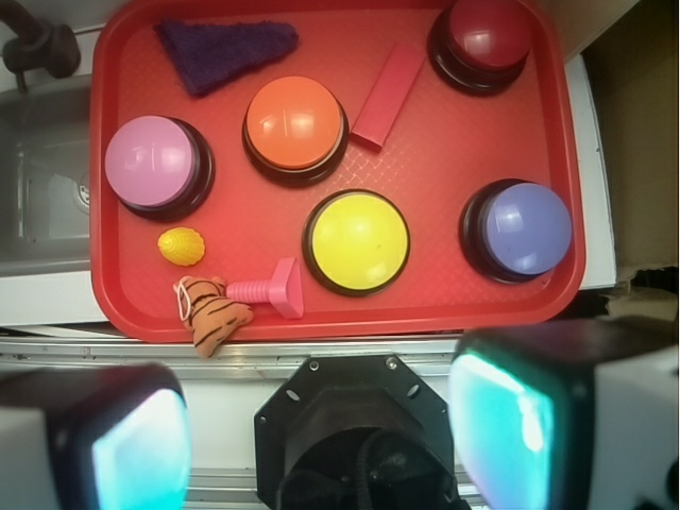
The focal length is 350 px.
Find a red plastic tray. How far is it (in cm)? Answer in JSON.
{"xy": [106, 191], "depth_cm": 29.1}
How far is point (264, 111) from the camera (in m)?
0.275
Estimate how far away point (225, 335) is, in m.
0.272
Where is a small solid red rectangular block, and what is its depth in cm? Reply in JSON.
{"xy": [387, 96], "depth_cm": 29.3}
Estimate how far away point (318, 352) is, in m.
0.290
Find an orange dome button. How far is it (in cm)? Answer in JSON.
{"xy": [294, 124], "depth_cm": 27.3}
